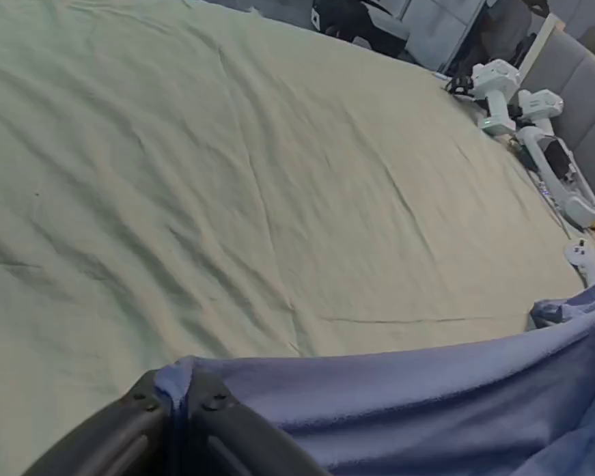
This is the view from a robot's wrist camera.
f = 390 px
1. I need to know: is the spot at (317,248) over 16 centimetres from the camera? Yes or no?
yes
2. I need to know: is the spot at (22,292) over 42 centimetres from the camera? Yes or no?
no
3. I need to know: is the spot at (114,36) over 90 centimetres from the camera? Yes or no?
no
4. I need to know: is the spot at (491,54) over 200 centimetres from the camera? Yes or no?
yes
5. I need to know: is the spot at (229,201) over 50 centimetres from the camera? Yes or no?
no
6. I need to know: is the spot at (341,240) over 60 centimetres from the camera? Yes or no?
no
